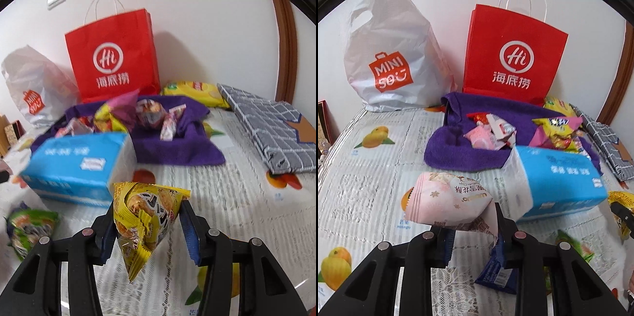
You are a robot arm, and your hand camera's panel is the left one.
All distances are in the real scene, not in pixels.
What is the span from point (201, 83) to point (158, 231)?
1.425 ft

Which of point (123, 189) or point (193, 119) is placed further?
point (193, 119)

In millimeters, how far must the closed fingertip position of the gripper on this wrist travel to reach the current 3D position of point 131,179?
79

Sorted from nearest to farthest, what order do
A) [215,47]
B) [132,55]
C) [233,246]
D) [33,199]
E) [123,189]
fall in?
1. [233,246]
2. [123,189]
3. [33,199]
4. [132,55]
5. [215,47]

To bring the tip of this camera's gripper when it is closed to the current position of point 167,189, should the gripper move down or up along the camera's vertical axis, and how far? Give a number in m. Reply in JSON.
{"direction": "up", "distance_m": 0.021}

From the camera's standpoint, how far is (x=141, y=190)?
90mm

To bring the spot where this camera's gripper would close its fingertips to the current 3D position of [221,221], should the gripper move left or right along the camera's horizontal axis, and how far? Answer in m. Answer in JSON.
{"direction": "right", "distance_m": 0.075}

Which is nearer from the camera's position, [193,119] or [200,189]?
[200,189]

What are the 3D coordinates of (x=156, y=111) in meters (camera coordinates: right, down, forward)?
(-0.002, -0.075, 0.234)

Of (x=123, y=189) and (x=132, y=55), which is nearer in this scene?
(x=123, y=189)

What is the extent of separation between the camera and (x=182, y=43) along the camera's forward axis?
361 millimetres

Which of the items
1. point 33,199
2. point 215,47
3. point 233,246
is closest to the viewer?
point 233,246

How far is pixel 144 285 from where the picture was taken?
98mm

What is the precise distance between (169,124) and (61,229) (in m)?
0.22

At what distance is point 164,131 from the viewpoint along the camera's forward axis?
0.23 metres

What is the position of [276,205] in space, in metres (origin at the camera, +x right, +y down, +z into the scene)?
(0.156, 0.059, 0.142)

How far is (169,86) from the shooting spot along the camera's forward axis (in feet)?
1.22

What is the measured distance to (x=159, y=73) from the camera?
1.406 feet

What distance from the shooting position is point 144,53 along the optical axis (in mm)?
288

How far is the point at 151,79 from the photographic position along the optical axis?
332 mm

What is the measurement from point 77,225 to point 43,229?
0.05m

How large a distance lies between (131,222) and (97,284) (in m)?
0.10

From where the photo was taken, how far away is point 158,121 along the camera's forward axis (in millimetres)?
255

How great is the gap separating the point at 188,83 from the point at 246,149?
265mm

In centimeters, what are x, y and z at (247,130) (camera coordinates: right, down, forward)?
(17.7, -5.7, 25.2)

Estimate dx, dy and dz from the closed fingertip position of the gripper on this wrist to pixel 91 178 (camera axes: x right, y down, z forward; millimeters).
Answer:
(-58, -24, 4)

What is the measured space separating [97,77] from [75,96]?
117 mm
